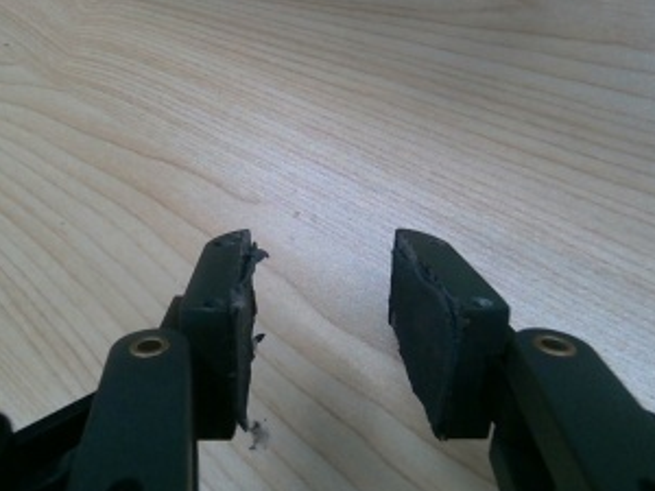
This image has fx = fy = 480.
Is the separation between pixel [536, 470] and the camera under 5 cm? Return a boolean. False
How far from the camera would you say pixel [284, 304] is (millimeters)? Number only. 133
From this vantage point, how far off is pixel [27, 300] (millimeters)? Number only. 156
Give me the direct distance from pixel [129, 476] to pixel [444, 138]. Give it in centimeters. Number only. 11.9
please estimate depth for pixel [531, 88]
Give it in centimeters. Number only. 13.7
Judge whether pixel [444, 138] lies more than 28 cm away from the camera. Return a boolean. False
